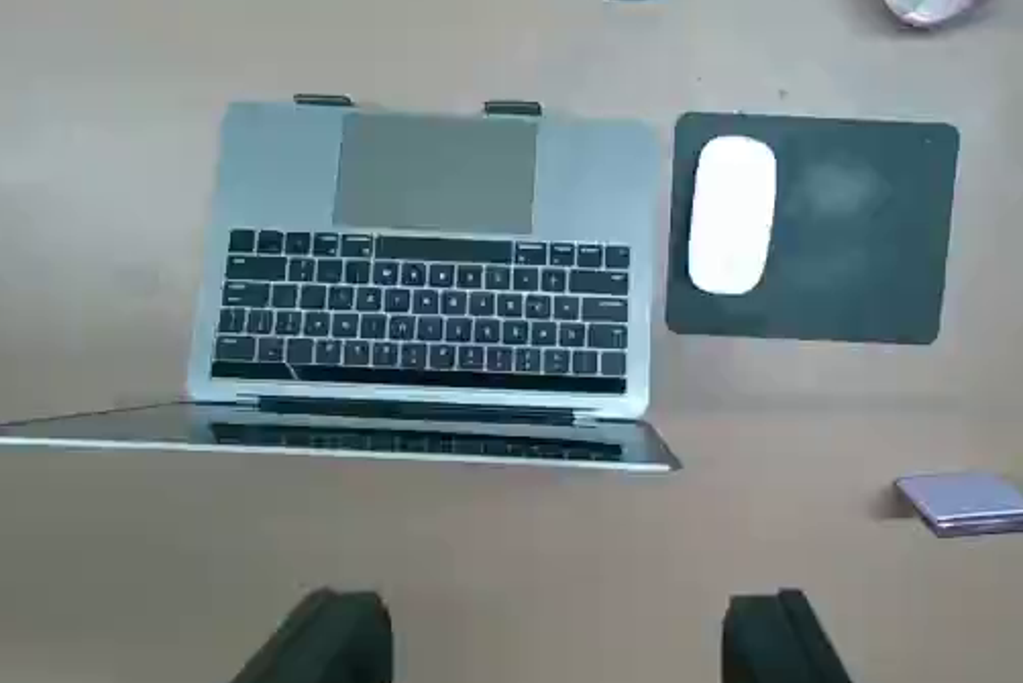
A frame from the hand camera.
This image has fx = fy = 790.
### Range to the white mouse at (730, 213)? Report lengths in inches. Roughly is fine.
It's about 22 in away.

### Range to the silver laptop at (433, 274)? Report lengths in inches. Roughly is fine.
It's about 21 in away.

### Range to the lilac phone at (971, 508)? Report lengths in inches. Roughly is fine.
It's about 22 in away.

